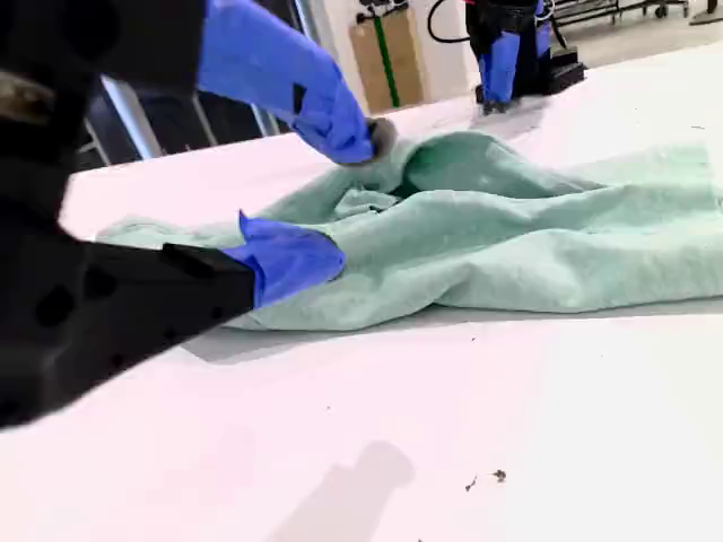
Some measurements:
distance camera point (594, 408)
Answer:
9.8 cm
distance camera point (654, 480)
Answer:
8.2 cm
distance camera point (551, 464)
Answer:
9.0 cm
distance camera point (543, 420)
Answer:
9.9 cm
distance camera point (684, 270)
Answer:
11.7 cm
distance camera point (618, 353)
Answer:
10.8 cm
